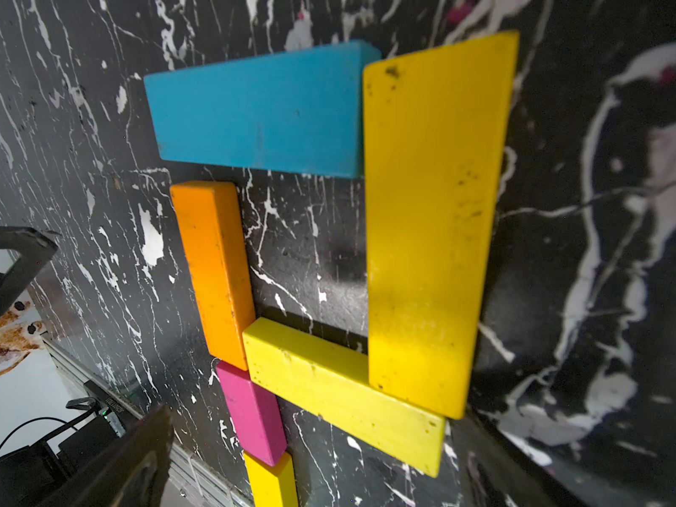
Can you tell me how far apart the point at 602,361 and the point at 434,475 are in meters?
0.06

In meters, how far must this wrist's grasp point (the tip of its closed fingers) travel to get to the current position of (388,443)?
0.03

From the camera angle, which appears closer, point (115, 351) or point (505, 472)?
point (505, 472)

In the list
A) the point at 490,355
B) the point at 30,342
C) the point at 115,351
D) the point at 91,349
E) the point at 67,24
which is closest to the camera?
the point at 490,355

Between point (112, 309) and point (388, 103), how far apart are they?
0.30 meters

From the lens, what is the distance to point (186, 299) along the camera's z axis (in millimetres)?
175

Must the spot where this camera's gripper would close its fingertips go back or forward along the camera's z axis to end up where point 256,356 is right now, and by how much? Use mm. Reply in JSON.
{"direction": "forward", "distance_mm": 37}

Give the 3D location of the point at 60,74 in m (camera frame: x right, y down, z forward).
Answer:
(-0.168, -0.101, 0.158)

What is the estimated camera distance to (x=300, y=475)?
0.588 feet

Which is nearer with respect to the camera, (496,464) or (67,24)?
(496,464)

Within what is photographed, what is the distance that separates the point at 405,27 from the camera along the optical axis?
7.3cm

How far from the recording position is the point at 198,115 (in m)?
0.10

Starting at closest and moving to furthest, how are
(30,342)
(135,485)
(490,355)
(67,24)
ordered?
(135,485)
(490,355)
(67,24)
(30,342)

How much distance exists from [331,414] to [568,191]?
106mm

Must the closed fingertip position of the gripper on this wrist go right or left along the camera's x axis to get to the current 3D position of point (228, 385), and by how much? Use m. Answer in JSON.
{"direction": "left", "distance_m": 0.054}

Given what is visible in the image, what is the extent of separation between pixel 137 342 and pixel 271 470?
0.17 m

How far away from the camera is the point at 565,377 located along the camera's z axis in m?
0.08

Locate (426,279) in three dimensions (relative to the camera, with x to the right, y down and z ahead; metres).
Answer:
(0.023, 0.006, 0.077)

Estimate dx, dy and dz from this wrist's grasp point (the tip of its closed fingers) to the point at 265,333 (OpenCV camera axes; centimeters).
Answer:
(-2.6, -1.7, 3.4)

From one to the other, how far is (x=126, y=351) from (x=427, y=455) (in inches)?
11.94

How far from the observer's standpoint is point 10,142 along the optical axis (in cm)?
23.7

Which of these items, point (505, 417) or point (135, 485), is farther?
point (505, 417)

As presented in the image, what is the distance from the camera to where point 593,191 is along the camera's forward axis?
0.224ft

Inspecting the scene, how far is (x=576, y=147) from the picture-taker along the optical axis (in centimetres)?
6.7

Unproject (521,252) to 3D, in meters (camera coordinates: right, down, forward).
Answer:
(0.047, 0.000, 0.079)

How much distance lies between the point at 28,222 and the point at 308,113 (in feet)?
1.34

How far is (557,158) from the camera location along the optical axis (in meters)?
0.07
